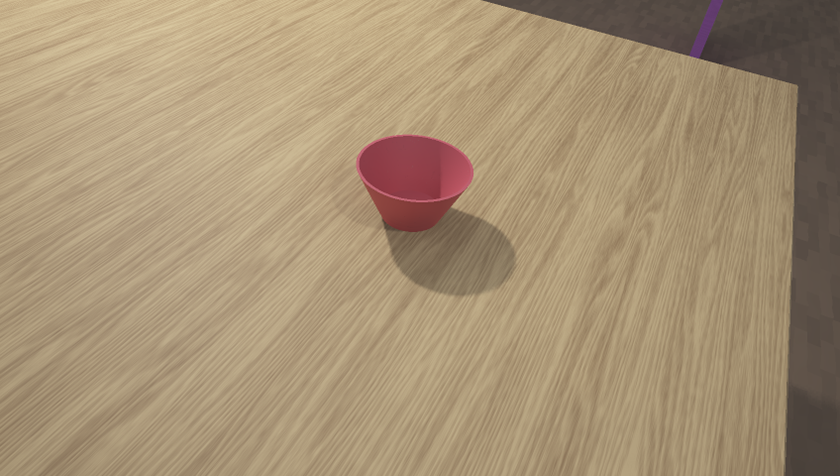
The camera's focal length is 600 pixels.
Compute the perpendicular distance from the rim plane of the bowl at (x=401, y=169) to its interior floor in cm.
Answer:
5
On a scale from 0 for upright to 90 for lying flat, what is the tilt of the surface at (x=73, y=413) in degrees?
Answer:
90
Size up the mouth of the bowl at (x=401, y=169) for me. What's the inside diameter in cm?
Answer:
10
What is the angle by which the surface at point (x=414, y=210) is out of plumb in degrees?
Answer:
24
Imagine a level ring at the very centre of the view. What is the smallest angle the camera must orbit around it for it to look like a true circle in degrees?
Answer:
49
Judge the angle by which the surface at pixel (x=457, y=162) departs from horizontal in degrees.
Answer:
66
